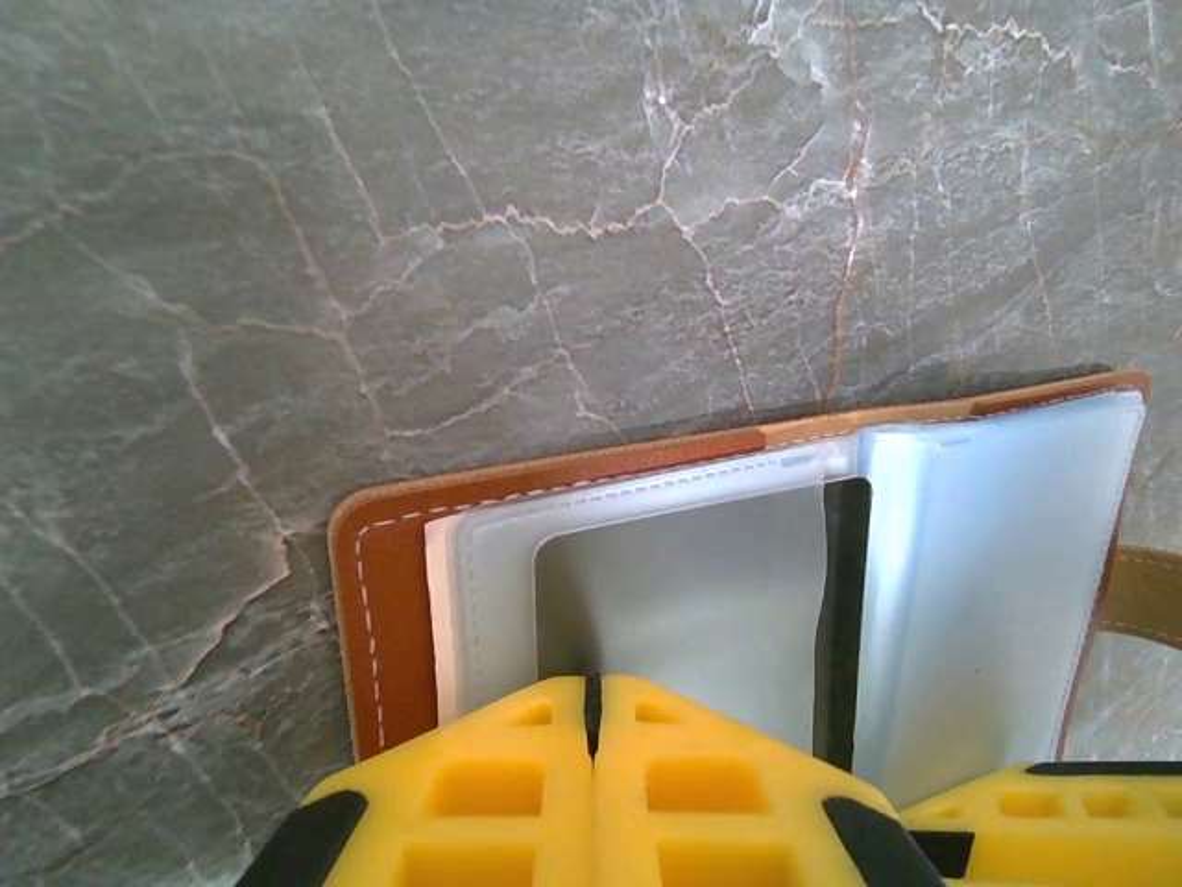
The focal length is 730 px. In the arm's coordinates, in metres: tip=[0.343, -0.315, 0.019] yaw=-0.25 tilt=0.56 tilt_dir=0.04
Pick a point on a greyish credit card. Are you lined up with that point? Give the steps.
Greyish credit card: pixel (684, 592)
Spot straight below the gripper: (565, 686)
Gap right in the picture ≈ 0.015 m
Gap up in the picture ≈ 0.012 m
Picture right, in the arm's axes = (cos(yaw), sin(yaw)) = (cos(-0.25), sin(-0.25)) = (0.969, -0.247)
Picture up, in the arm's axes = (-sin(yaw), cos(yaw)) = (0.247, 0.969)
Move = gap right × picture right + gap up × picture up = 0.015 × (0.969, -0.247) + 0.012 × (0.247, 0.969) = (0.017, 0.008) m
New position = tip + move = (0.343, -0.315) + (0.017, 0.008) = (0.360, -0.307) m
Distance to move = √(0.017² + 0.008²) = 0.019 m
Lined up (within 0.02 m)? 0.019 < 0.02, so yes
